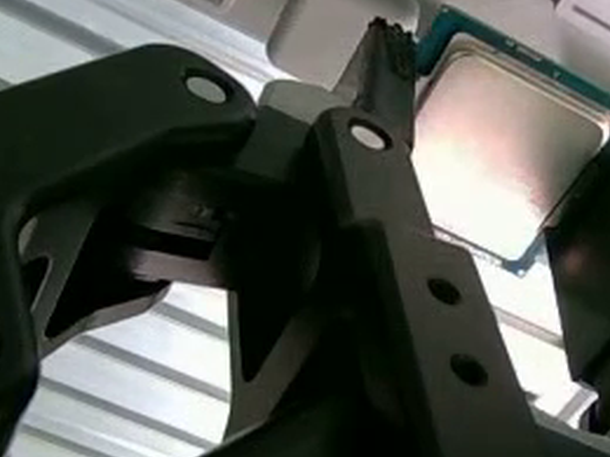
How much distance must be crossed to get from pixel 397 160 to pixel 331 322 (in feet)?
0.08

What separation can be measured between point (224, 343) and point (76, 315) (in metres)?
0.38

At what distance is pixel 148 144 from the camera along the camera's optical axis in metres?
0.10

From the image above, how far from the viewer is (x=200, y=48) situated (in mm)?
389

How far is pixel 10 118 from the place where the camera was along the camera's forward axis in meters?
0.10

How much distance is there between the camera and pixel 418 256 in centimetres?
9.3

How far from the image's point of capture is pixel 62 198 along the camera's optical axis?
0.09 metres

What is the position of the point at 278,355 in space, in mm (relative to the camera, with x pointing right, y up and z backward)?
(-3, -14, -107)

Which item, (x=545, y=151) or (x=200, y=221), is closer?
(x=200, y=221)

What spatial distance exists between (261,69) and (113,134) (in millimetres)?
297

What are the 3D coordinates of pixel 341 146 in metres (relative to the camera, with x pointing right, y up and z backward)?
(0.004, 0.010, -0.109)

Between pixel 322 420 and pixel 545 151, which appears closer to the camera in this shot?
pixel 322 420

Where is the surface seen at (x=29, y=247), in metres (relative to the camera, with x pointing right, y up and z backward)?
(-0.026, -0.002, -0.092)

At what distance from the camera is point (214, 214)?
0.368 ft

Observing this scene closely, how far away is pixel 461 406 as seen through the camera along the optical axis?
0.253ft

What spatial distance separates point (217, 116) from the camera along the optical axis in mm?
109

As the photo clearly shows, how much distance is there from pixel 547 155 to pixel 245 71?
0.842ft

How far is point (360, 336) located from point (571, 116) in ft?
0.24

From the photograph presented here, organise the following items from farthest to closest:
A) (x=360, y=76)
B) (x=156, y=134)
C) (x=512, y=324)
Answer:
(x=512, y=324) → (x=360, y=76) → (x=156, y=134)

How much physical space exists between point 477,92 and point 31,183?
7.9 cm

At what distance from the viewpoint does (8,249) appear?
0.264 feet

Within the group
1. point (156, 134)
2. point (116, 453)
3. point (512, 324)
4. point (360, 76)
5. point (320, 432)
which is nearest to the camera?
point (320, 432)

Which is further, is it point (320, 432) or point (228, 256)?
point (228, 256)
